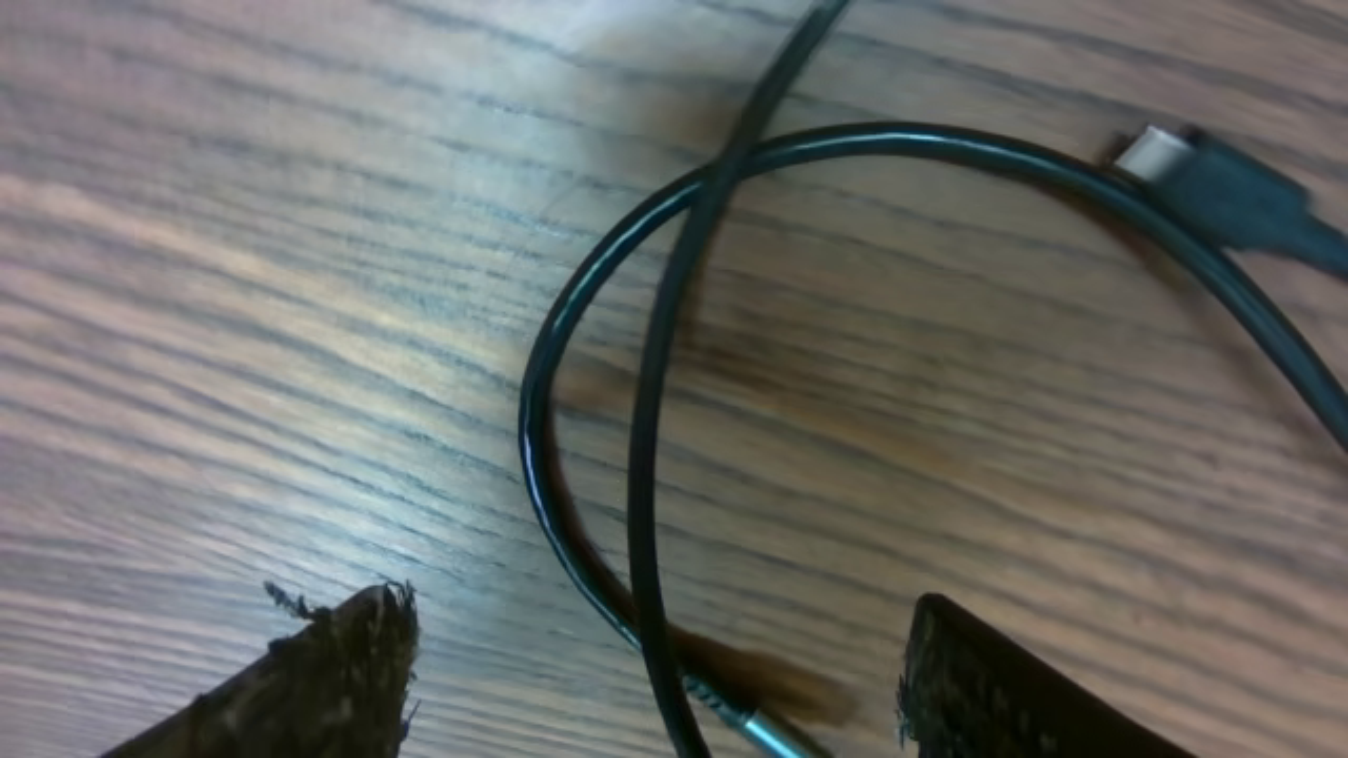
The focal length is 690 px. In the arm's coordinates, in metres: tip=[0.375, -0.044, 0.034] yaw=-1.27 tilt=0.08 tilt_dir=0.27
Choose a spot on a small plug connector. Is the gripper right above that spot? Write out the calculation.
Small plug connector: at (1243, 203)
Spot straight below the gripper: (668, 486)
Gap right in the picture ~ 0.092 m
Gap up in the picture ~ 0.055 m
Picture right, in the arm's axes = (cos(yaw), sin(yaw)) = (cos(-1.27), sin(-1.27)) = (0.296, -0.955)
Picture up, in the arm's axes = (-sin(yaw), cos(yaw)) = (0.955, 0.296)
Move = gap right * picture right + gap up * picture up = 0.092 * (0.296, -0.955) + 0.055 * (0.955, 0.296) = (0.080, -0.072) m
New position = tip + move = (0.375, -0.044) + (0.080, -0.072) = (0.455, -0.116) m
Length of the move = sqrt(0.080**2 + (-0.072)**2) = 0.108 m
Lined up (within 0.02 m)? 0.108 >= 0.02, so no
